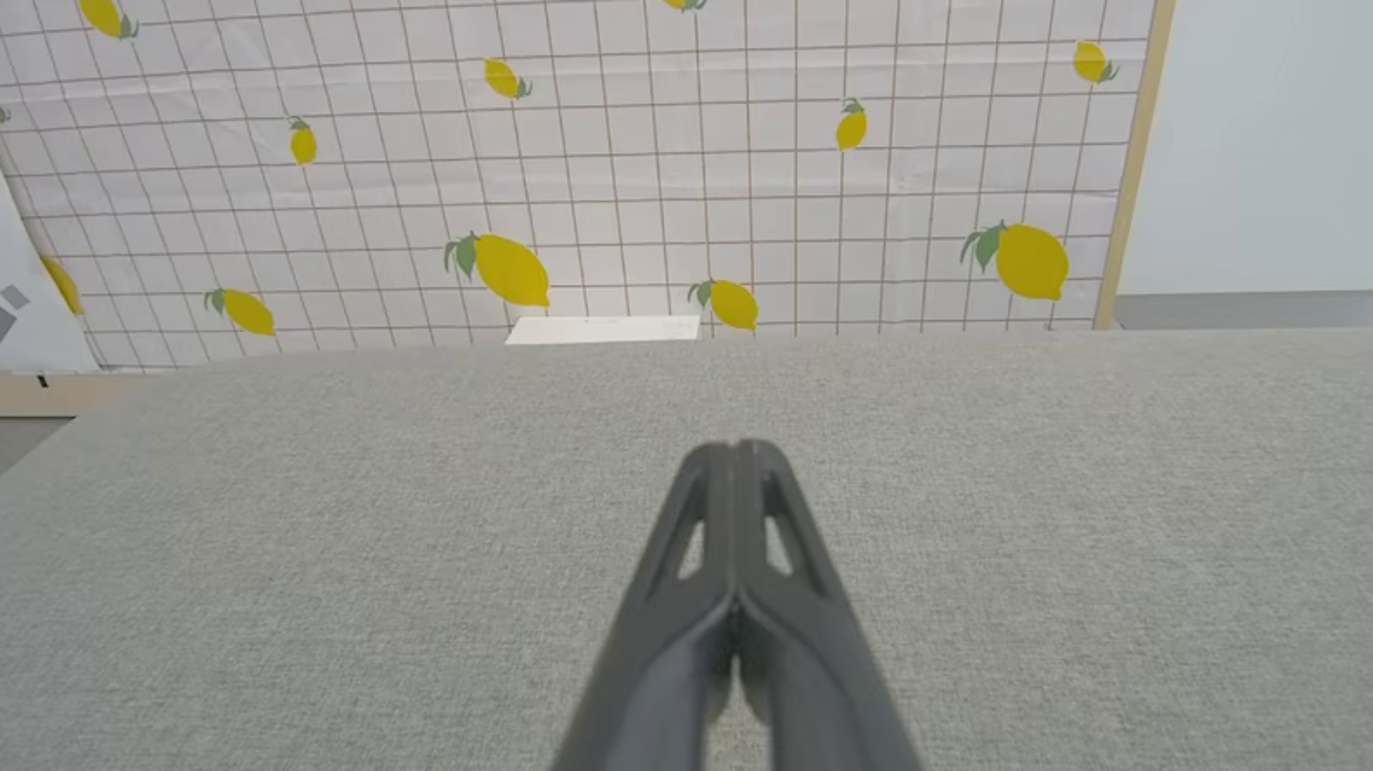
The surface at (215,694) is 0.0 cm above the table.
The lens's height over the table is 21.4 cm.
